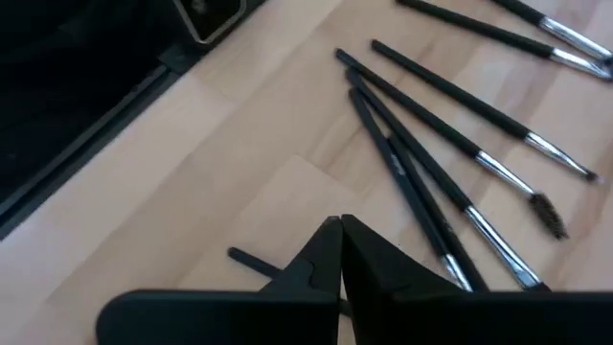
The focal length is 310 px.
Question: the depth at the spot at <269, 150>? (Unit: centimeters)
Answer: 17.3

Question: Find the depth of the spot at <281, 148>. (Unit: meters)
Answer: 0.173

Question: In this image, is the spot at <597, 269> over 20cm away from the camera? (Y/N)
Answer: N

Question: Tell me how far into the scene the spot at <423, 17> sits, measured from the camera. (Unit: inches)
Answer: 8.0

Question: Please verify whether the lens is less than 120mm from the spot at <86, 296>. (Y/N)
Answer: N

